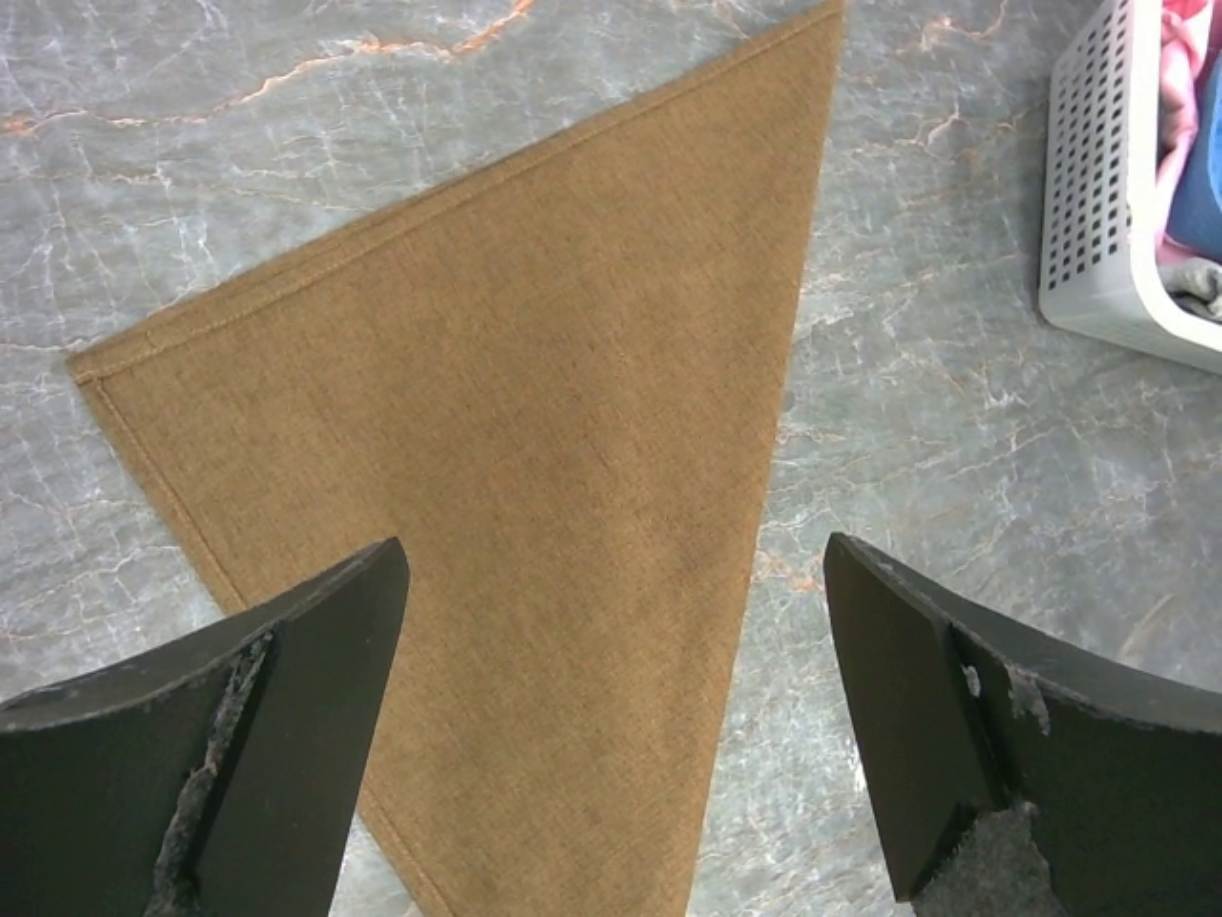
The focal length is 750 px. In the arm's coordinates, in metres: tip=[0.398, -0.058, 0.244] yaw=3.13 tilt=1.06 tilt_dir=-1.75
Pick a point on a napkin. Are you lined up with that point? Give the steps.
Napkin: pixel (535, 440)
Spot straight below the gripper: (485, 568)
Offset right in the image ≈ 0.023 m
Offset up in the image ≈ 0.064 m
Image right, in the arm's axes = (cos(yaw), sin(yaw)) = (cos(3.13), sin(3.13)) = (-1.000, 0.012)
Image up, in the arm's axes = (-sin(yaw), cos(yaw)) = (-0.012, -1.000)
Move = offset right × image right + offset up × image up = 0.023 × (-1.000, 0.012) + 0.064 × (-0.012, -1.000) = (-0.024, -0.064) m
Target = tip + move = (0.398, -0.058) + (-0.024, -0.064) = (0.374, -0.122) m
Distance to move = √((-0.024)² + (-0.064)²) = 0.068 m
Lined up (within 0.02 m)? 0.068 ≥ 0.02, so no
